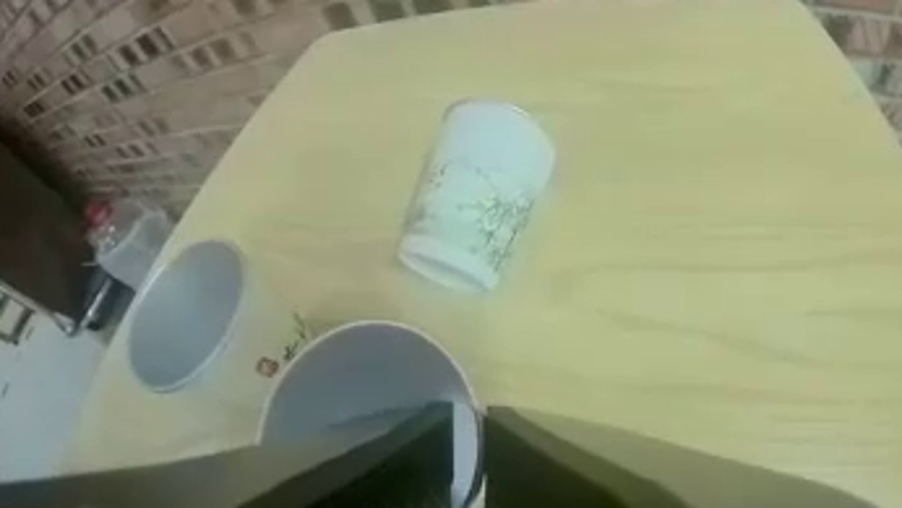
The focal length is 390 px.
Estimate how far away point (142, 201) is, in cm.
104.0
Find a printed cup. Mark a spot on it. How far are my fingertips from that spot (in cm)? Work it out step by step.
Where the fingertips would meet: pixel (447, 395), depth ≈ 10.7 cm
Printed cup: pixel (478, 194), depth ≈ 18.8 cm
Forward = object depth - fingertip depth = 18.8 - 10.7 = 8.1 cm
Right of the fingertips ≈ 1.0 cm
Down from the fingertips ≈ -6.1 cm
Straight-line distance = √(forward² + right² + down²) = √(8.1² + 1.0² + (-6.1)²) = 10.2 cm
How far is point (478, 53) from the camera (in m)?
0.375
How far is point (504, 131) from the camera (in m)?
0.198
